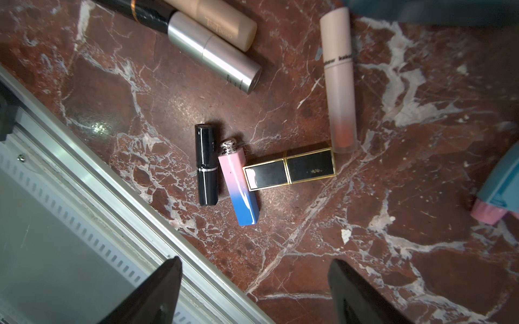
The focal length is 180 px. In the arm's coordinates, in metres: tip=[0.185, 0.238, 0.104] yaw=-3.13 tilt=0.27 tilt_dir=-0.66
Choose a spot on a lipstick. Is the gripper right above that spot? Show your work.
Lipstick: pixel (204, 130)
Going straight down, the gripper lands at: (274, 187)
Offset right in the picture ≈ -0.062 m
Offset up in the picture ≈ 0.055 m
Picture right, in the arm's axes = (cos(yaw), sin(yaw)) = (cos(-3.13), sin(-3.13)) = (-1.000, -0.012)
Picture up, in the arm's axes = (-sin(yaw), cos(yaw)) = (0.012, -1.000)
Move = offset right · picture right + offset up · picture up = -0.062 · (-1.000, -0.012) + 0.055 · (0.012, -1.000) = (0.063, -0.054) m
Goal = tip + move = (0.185, 0.238) + (0.063, -0.054) = (0.248, 0.184) m
Length of the move = √(0.063² + (-0.054)²) = 0.083 m
Lined up (within 0.02 m)? 0.083 ≥ 0.02, so no
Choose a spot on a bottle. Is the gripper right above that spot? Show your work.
Bottle: pixel (231, 158)
Going straight down, the gripper lands at: (274, 187)
Offset right in the picture ≈ -0.038 m
Offset up in the picture ≈ 0.032 m
Picture right, in the arm's axes = (cos(yaw), sin(yaw)) = (cos(-3.13), sin(-3.13)) = (-1.000, -0.012)
Picture up, in the arm's axes = (-sin(yaw), cos(yaw)) = (0.012, -1.000)
Move = offset right · picture right + offset up · picture up = -0.038 · (-1.000, -0.012) + 0.032 · (0.012, -1.000) = (0.038, -0.032) m
Goal = tip + move = (0.185, 0.238) + (0.038, -0.032) = (0.223, 0.206) m
Length of the move = √(0.038² + (-0.032)²) = 0.050 m
Lined up (within 0.02 m)? 0.050 ≥ 0.02, so no
